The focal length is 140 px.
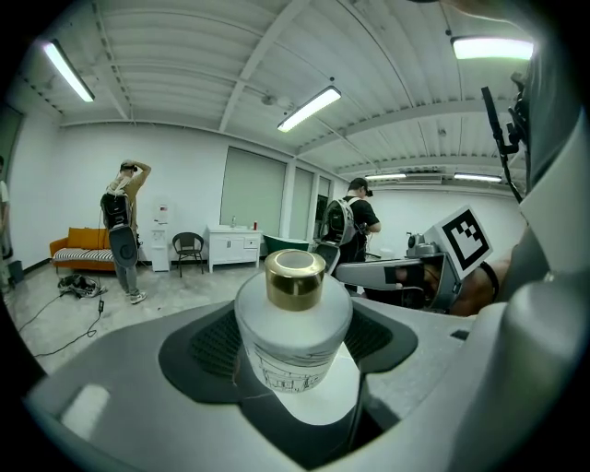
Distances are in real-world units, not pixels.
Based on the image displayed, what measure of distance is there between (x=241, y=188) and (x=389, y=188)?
4.626 m

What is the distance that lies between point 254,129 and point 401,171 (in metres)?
4.201

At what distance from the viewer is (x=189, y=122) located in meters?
1.777

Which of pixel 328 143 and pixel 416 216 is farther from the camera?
pixel 416 216

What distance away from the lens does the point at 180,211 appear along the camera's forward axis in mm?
2184

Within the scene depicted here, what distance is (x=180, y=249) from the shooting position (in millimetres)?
2144

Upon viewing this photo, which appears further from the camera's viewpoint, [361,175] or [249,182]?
[361,175]

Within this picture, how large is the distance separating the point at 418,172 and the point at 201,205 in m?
5.605

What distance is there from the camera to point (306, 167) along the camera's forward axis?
3799 millimetres

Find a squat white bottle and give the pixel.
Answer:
[293,335]

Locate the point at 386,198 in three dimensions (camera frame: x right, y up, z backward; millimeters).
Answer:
(3333, 1258, -4392)

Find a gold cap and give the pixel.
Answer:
(295, 277)

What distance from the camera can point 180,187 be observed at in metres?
2.112

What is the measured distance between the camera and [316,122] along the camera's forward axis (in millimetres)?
2103

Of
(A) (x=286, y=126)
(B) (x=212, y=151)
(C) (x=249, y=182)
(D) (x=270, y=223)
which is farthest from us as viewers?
(D) (x=270, y=223)

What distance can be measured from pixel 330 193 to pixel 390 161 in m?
2.129

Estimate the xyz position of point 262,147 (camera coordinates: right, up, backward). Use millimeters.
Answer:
(-756, 2067, -2965)

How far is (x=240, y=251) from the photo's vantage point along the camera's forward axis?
8.431 ft

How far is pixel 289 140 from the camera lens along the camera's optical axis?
9.386 feet
